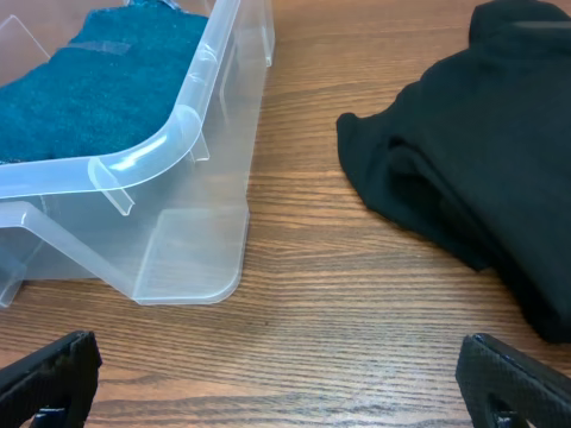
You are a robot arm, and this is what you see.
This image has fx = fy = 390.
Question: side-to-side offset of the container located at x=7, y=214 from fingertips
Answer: 0.113 metres to the left

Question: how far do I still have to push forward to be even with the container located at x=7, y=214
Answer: around 0.072 metres

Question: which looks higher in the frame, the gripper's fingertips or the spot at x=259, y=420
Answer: the gripper's fingertips

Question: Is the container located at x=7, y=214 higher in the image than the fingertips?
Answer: yes

